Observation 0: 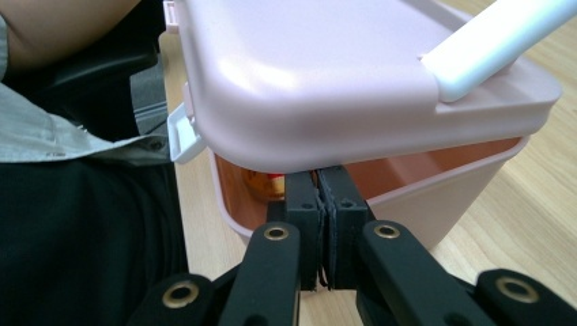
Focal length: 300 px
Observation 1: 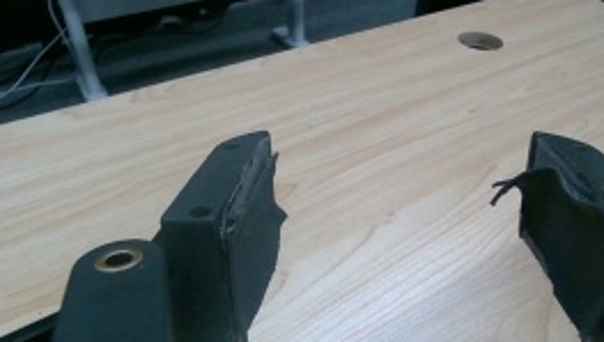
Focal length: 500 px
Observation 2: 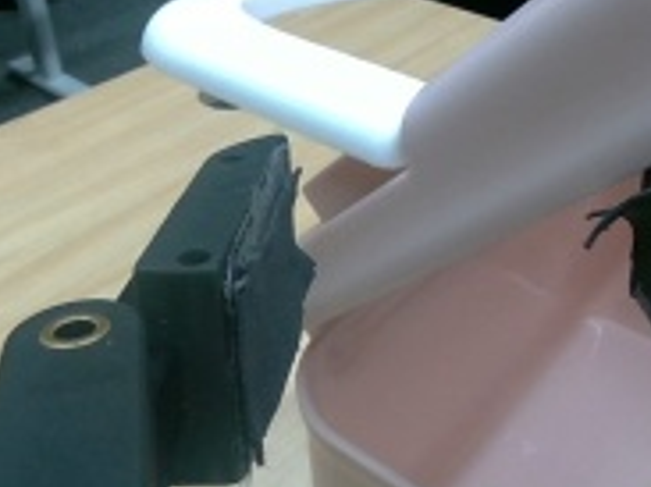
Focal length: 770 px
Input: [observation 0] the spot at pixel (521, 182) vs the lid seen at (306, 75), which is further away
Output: spot at pixel (521, 182)
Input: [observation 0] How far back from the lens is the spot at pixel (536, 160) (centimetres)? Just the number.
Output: 27.7
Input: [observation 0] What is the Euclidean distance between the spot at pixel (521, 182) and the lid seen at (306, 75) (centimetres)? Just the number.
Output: 27.9
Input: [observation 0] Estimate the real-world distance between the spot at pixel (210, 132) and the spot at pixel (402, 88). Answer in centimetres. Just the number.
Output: 5.9
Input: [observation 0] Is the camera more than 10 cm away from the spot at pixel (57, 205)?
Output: Yes
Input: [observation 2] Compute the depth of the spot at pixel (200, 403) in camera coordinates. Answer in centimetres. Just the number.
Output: 8.4
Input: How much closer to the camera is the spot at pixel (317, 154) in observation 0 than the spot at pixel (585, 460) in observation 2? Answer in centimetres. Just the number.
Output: 22.1
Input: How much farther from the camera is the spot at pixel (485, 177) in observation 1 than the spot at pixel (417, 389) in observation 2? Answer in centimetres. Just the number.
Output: 7.9
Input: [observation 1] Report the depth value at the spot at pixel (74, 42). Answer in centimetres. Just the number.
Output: 157.1
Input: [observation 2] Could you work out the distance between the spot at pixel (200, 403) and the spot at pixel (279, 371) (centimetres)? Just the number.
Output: 1.5
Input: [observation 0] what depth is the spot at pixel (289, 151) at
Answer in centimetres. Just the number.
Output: 8.7
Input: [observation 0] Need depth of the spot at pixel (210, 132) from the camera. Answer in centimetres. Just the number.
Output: 9.1
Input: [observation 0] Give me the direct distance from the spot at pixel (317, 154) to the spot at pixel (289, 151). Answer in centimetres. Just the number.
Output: 0.9
